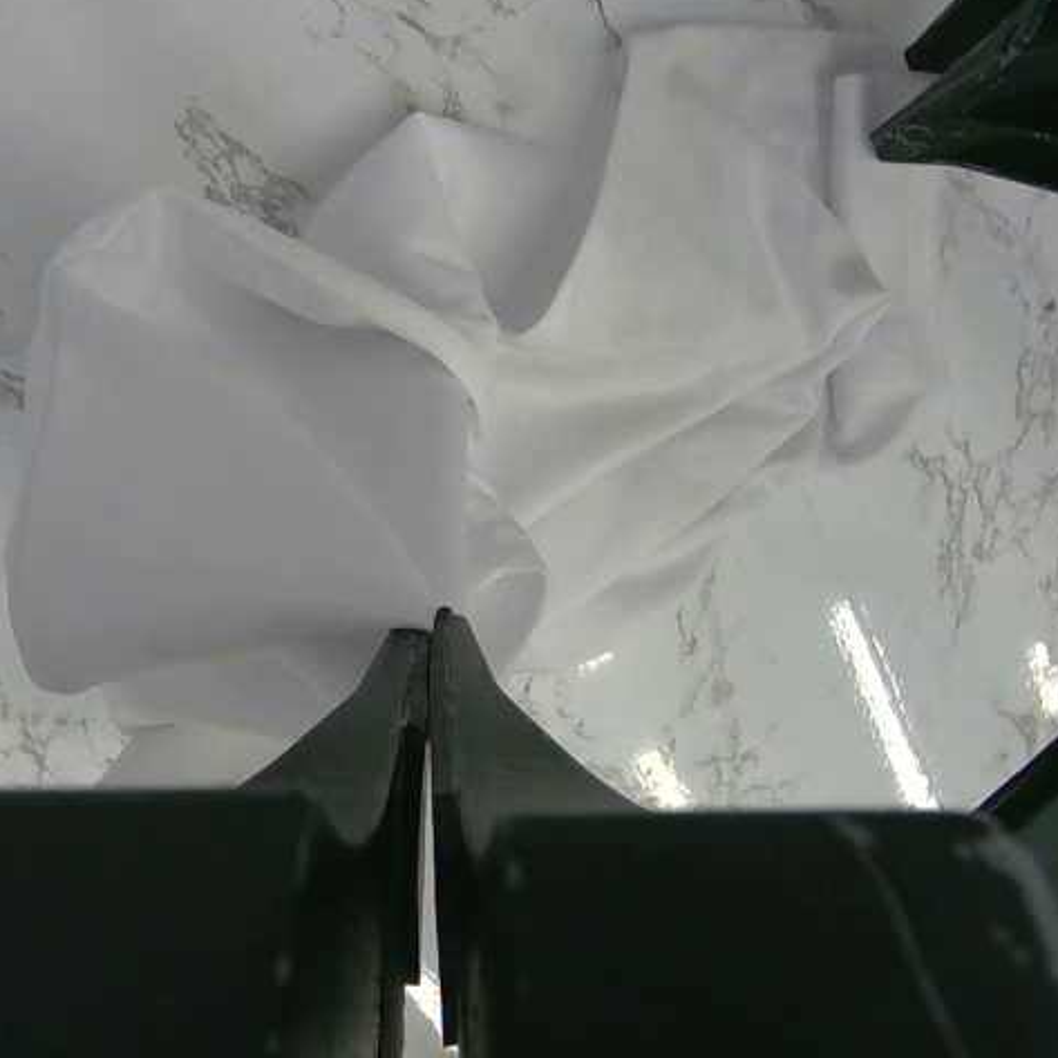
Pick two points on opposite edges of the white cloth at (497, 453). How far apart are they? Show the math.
True size ≈ 21.0 cm
Opposite edges: (395, 134), (565, 664)
Size in the image = sqrt((565 - 395)^2 + (664 - 134)^2) = 557 px
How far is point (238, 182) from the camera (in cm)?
29.3
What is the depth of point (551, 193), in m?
0.31
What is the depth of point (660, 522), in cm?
34.8
